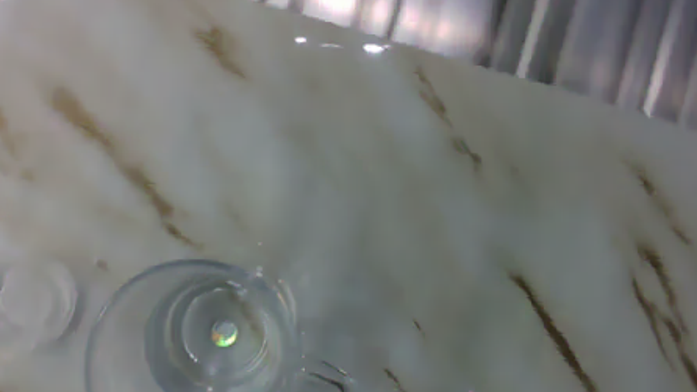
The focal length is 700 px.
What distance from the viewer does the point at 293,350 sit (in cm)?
42.3

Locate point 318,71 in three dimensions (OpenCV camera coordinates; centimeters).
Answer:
(-1.9, -7.6, 43.4)

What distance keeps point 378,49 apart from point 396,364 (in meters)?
0.193

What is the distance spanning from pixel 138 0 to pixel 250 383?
0.242 m

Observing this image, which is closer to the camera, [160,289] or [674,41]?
[160,289]

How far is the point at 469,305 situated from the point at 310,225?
0.109 metres

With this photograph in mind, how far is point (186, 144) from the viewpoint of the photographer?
427 millimetres

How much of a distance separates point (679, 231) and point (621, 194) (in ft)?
0.140

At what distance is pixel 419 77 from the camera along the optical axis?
1.436ft

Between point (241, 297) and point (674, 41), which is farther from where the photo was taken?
point (674, 41)

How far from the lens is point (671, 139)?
0.448 metres

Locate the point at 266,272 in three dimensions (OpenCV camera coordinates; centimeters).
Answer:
(-5.0, 4.6, 42.4)

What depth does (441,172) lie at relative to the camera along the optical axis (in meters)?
0.435

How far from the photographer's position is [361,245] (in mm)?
430

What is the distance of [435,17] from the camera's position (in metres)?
0.442

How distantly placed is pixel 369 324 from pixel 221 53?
18.8 cm

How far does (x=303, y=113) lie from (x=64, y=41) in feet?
0.494

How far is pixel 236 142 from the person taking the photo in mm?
429

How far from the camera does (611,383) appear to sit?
434mm

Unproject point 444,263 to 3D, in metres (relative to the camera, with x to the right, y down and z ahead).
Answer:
(0.059, 0.041, 0.432)

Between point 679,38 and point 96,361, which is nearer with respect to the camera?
point 96,361
